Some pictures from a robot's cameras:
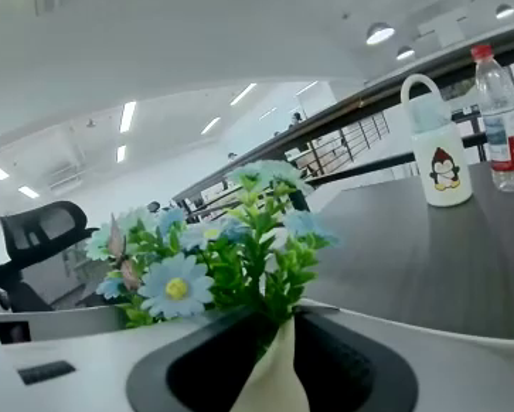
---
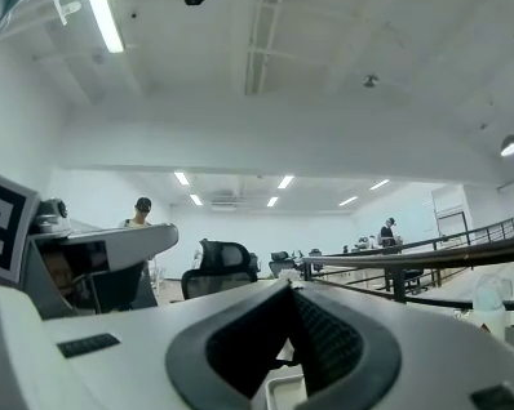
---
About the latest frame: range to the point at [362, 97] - 9.1 feet
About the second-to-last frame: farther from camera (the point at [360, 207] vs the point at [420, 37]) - the point at [420, 37]
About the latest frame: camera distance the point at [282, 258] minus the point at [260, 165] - 2.5 feet
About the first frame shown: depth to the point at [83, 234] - 2.4 feet
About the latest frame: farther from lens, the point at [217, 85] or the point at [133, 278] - the point at [217, 85]
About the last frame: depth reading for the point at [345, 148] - 8.6 feet
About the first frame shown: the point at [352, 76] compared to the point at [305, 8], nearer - the point at [305, 8]
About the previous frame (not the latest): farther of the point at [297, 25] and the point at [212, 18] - the point at [297, 25]
